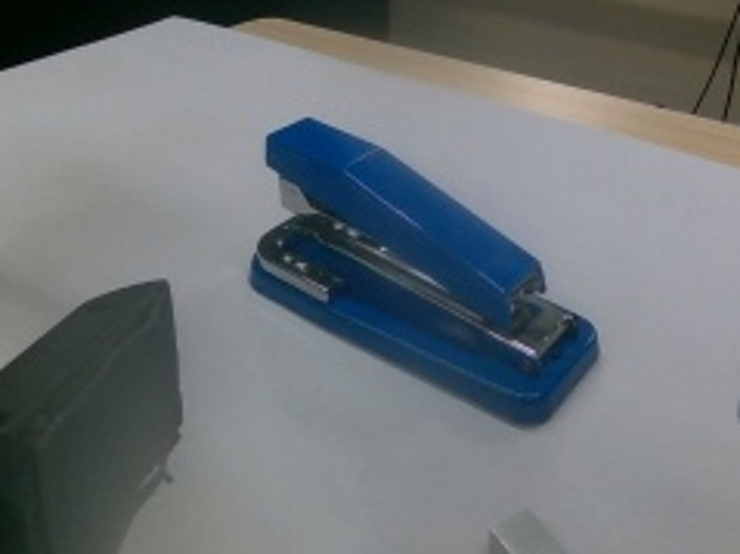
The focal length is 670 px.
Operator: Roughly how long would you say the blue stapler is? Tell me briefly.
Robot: The true length of the blue stapler, not its pixel size, is 130 mm.
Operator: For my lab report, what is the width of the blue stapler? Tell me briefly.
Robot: The breadth of the blue stapler is about 58 mm.
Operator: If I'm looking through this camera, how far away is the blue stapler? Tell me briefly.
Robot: Looking through the camera, the blue stapler is about 238 mm away.
